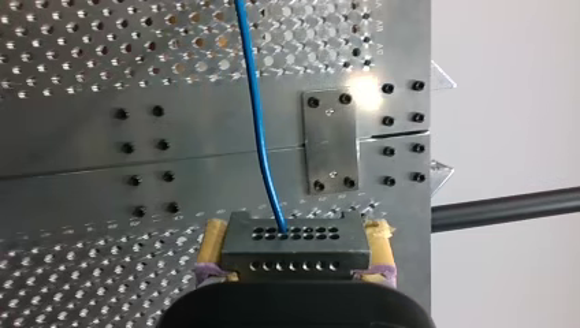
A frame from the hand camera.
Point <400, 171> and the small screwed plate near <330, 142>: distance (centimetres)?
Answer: Around 7.9 cm.
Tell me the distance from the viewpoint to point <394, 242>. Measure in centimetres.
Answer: Around 42.9 cm.
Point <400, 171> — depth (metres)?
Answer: Around 0.411 m.
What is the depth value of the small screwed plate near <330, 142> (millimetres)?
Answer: Around 392 mm.
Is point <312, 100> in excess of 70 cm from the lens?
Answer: No.
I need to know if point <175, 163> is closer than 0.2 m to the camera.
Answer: No.
